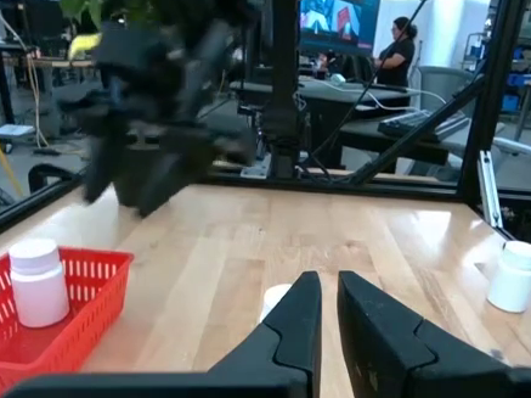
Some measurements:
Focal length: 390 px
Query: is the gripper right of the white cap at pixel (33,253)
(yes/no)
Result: yes
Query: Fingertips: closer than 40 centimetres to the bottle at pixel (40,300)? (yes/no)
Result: yes
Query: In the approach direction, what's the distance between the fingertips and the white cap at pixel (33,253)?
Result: around 18.6 centimetres
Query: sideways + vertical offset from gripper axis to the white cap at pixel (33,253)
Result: left by 21.6 centimetres, down by 8.1 centimetres
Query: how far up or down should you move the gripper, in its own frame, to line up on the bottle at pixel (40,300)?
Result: down by 12.3 centimetres
